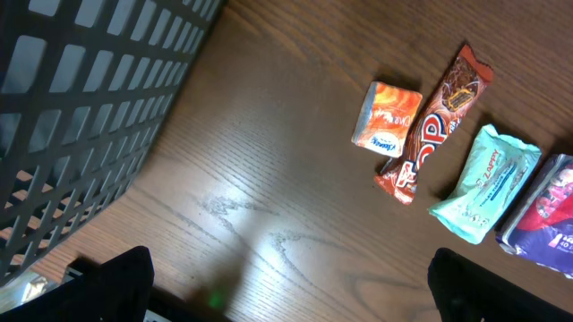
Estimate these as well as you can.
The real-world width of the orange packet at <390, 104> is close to 2.2 in.
